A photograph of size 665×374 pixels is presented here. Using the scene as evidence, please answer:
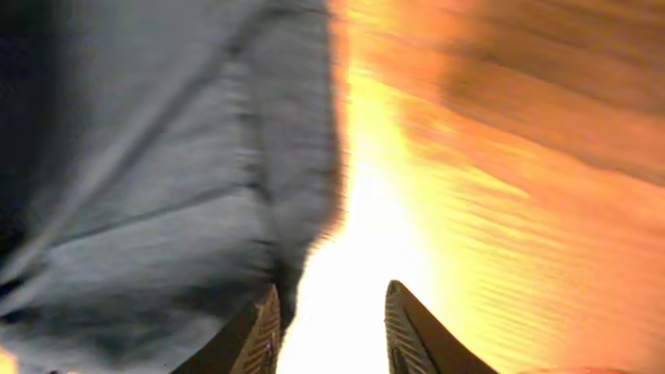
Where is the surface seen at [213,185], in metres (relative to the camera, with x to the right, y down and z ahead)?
(-0.064, 0.000, 0.187)

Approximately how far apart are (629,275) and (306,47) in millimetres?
178

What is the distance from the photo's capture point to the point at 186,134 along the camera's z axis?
0.605 ft

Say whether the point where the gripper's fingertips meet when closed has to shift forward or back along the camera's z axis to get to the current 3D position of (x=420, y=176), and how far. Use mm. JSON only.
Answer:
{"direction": "forward", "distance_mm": 65}

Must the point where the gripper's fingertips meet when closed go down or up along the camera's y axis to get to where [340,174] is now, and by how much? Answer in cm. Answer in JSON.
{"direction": "up", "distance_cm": 4.1}

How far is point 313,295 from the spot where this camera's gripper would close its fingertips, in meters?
0.10

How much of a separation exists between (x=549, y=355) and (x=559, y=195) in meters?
0.08

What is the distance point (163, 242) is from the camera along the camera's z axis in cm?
20.3

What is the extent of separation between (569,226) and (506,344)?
6.7 centimetres

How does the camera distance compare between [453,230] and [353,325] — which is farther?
[353,325]

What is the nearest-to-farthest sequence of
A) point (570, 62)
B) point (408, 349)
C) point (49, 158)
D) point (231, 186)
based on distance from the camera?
point (408, 349) < point (570, 62) < point (231, 186) < point (49, 158)

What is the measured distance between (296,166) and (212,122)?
0.05m

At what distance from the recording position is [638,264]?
14.6 centimetres

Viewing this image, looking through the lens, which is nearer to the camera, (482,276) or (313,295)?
(482,276)

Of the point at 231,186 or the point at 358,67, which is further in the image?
the point at 231,186

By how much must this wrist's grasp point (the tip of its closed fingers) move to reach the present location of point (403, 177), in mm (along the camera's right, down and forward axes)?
(36, -39, 67)

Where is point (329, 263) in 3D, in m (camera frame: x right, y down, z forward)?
(0.000, 0.042, 0.181)

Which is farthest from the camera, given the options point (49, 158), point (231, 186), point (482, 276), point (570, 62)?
point (49, 158)

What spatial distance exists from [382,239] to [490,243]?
0.167 ft

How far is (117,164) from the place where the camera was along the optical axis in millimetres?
198

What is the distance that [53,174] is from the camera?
21.1 centimetres

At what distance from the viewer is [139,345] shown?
8.91 inches

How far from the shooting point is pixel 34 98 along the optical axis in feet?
0.66

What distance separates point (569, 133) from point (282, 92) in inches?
5.10

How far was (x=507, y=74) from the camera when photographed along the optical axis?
5.56 inches

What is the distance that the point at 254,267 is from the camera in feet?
0.63

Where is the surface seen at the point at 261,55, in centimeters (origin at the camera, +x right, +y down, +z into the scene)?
(-3.3, -6.4, 16.5)
